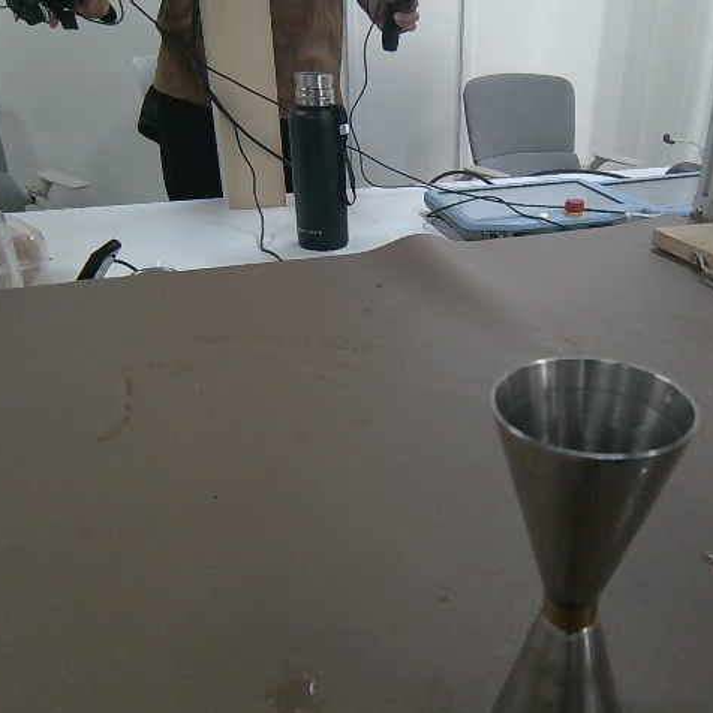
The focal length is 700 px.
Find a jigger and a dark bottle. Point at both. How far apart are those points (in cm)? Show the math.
Jigger: at (595, 430), depth ≈ 17.7 cm
Dark bottle: at (318, 120), depth ≈ 88.1 cm
Difference across the image ≈ 38.7 cm
Depth difference = 88.1 - 17.7 = 70.4 cm
Straight-line distance = √(difference across the image² + depth difference²) = √(38.7² + 70.4²) = 80.3 cm
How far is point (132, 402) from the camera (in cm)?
38.1
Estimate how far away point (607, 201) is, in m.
1.116
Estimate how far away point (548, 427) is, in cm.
17.5
